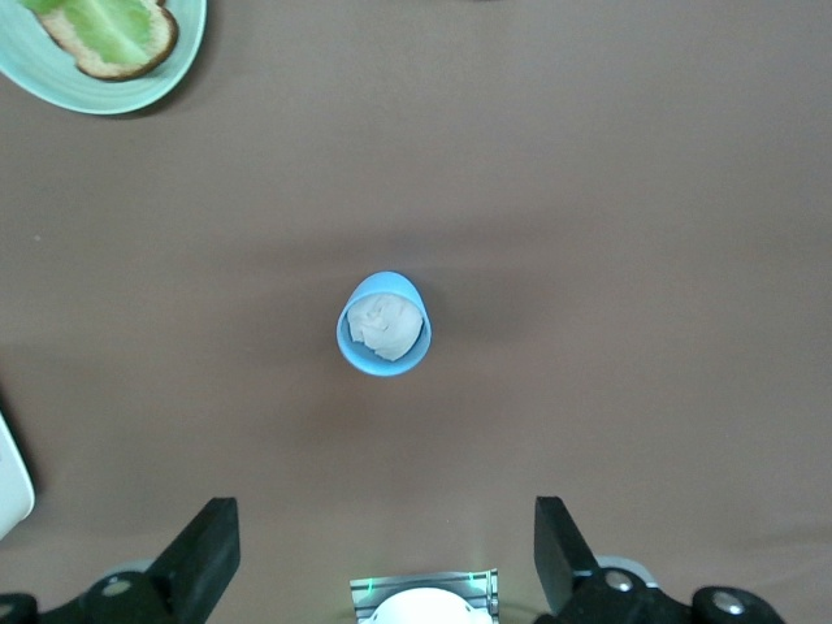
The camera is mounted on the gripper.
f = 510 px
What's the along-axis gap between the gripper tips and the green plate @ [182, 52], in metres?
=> 0.284 metres
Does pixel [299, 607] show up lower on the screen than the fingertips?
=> yes
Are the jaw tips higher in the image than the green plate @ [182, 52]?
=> no
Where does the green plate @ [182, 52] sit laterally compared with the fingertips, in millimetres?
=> left by 192 millimetres
